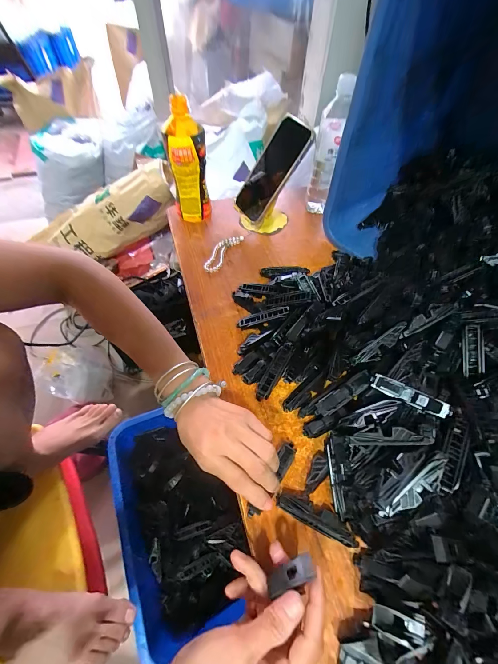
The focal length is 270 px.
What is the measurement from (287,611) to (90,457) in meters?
0.695

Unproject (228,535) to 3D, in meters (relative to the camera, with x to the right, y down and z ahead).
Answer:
(-0.042, 0.426, 0.575)

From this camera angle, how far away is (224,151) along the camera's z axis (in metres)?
0.908

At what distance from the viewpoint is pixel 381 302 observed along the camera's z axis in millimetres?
361

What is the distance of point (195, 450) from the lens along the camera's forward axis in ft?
0.817

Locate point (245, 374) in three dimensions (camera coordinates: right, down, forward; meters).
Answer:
(-0.004, 0.055, 0.358)

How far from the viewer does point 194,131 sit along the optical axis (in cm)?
45.3

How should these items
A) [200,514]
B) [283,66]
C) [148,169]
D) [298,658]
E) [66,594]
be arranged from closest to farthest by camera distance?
[298,658], [66,594], [200,514], [148,169], [283,66]

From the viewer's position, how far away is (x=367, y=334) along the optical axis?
34.7 centimetres

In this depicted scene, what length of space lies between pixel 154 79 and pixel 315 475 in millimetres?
1297

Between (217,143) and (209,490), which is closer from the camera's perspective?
(209,490)

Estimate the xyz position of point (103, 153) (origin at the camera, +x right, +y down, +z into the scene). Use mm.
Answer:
(-577, -707, 1088)

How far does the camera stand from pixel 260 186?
596mm

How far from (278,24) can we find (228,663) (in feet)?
6.267

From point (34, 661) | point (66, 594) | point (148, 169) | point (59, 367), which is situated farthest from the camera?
point (59, 367)

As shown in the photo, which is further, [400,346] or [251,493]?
[400,346]

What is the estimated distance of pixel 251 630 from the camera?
19.3 centimetres

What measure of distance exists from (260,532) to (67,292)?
0.312m

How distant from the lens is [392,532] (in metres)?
0.261

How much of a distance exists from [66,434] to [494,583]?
588 mm

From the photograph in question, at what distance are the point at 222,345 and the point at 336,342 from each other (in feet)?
0.508

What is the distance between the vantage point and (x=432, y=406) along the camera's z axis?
290mm

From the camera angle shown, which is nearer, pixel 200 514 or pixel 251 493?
pixel 251 493
